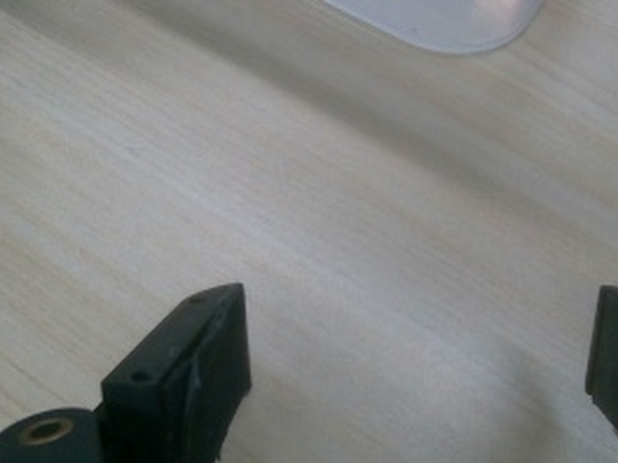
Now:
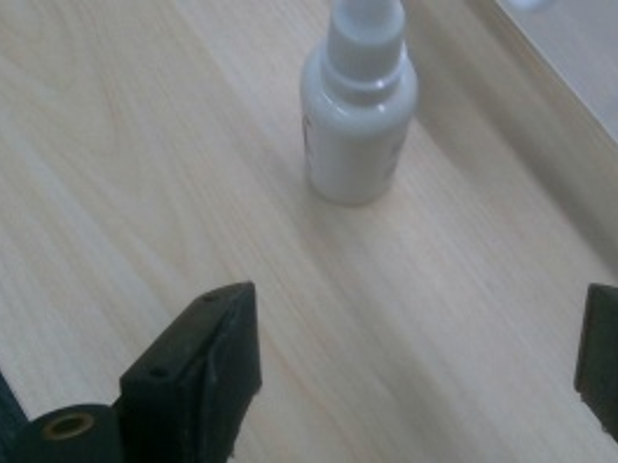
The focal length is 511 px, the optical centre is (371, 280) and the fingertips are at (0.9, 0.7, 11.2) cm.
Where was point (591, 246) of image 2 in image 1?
[277, 85]
